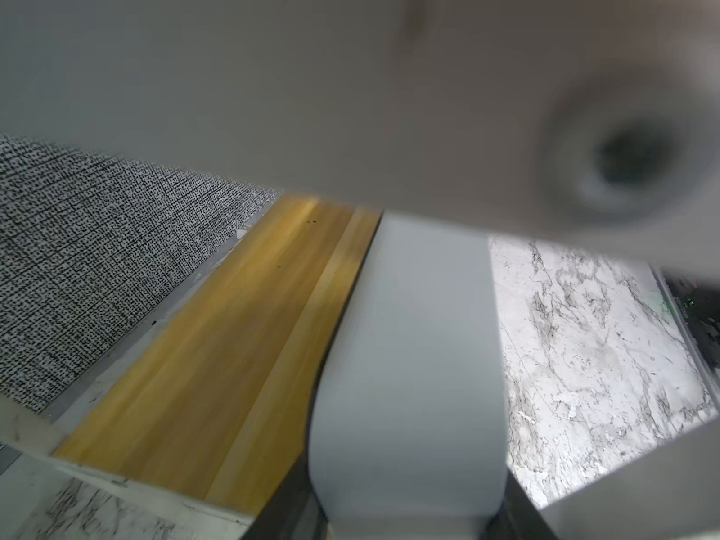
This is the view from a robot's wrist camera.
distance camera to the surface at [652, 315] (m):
0.418
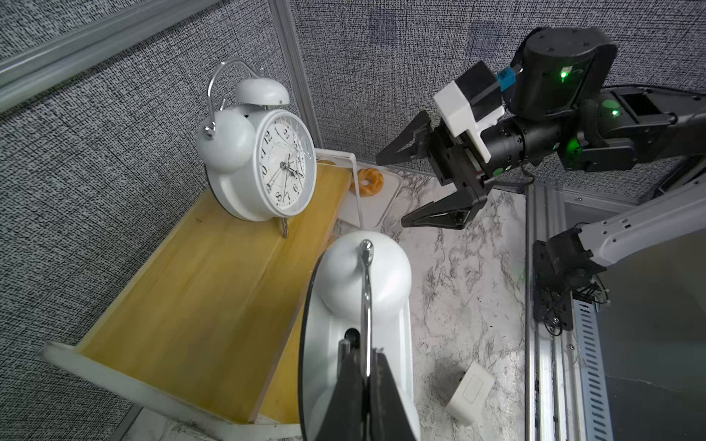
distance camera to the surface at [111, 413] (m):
0.478
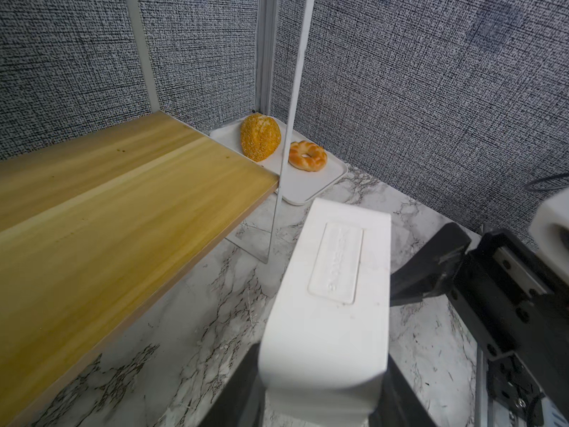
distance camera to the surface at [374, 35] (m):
0.517
